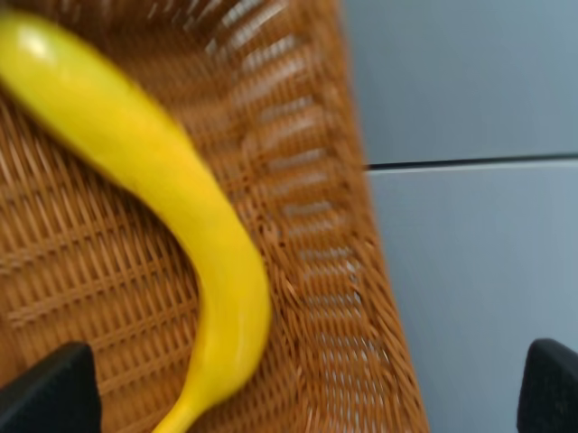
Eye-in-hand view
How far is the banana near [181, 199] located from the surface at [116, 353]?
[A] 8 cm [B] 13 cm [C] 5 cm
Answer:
[A]
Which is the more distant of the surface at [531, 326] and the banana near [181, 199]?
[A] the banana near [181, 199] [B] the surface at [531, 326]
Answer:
[B]
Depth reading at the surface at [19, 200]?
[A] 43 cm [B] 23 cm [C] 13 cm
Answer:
[B]
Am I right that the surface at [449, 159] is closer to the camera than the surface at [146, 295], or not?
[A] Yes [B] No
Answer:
[B]
